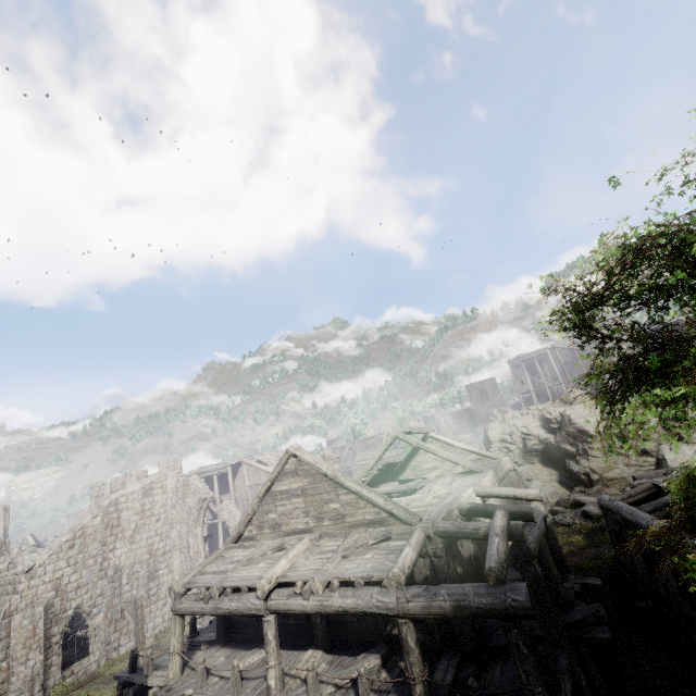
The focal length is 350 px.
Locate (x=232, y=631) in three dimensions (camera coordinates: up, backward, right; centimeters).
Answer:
(-1063, -1306, -435)

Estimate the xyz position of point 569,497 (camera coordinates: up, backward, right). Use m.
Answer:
(-9.71, -22.61, 14.38)

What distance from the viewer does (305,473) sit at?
12750mm

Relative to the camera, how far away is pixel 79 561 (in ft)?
72.2

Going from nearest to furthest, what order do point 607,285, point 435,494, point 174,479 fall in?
point 607,285 → point 435,494 → point 174,479

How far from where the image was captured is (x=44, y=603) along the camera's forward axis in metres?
19.8

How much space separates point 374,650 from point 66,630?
31.8 m

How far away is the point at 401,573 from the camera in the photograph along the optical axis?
27.4ft

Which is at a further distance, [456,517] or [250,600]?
[456,517]

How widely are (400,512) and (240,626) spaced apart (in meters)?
8.02

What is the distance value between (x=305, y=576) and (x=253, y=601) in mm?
1731

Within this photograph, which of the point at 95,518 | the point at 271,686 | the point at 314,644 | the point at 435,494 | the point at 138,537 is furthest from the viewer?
the point at 138,537

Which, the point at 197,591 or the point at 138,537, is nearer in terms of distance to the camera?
the point at 197,591

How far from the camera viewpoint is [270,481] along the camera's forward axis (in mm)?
13477

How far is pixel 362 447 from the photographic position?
186ft

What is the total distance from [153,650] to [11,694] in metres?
6.43

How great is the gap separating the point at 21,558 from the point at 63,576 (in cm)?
1985

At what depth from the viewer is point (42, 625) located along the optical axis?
19.4 metres

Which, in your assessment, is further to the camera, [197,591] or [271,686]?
[197,591]

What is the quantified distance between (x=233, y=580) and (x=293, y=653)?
2.97m

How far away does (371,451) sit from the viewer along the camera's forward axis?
5281cm

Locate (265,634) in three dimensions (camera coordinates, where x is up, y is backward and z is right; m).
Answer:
(-7.85, -9.54, -2.25)

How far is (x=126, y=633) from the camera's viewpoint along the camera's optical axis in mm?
22812
